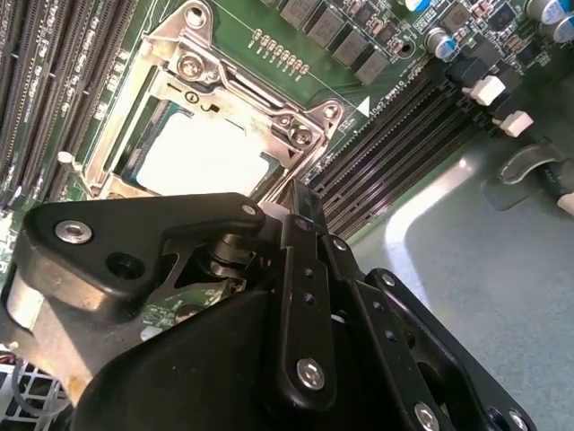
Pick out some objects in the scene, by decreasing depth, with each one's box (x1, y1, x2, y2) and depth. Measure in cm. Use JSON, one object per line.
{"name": "black memory slot", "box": [39, 0, 139, 201], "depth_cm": 13.1}
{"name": "white cable connector", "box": [492, 110, 534, 137], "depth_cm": 12.2}
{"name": "silver cylindrical capacitor", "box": [425, 28, 457, 62], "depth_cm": 11.2}
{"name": "white cable connector", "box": [462, 75, 506, 106], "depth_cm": 11.2}
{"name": "black memory slot", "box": [10, 0, 95, 210], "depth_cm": 10.4}

